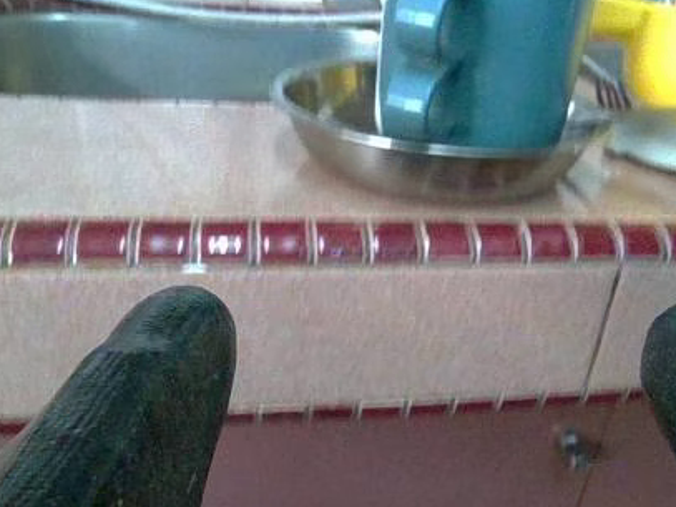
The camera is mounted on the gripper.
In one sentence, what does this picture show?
It shows a gripper's dark fingers in front of a tiled counter where a teal mug sits in a metal dish beside a sink.

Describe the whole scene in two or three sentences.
A tiled kitchen counter with dark red trim holds a shallow metal dish with a blue-teal mug in it, next to a sink. Something yellow and a fork are partly visible at the upper right. Two dark gripper fingers reach in from the lower left and right edges, in front of the counter.

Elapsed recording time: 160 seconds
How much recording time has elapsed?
160 seconds

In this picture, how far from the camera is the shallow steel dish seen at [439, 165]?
around 23.8 centimeters

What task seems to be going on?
The gripper may be about to handle the dishes by the sink, though it isn't holding anything between its fingers yet.

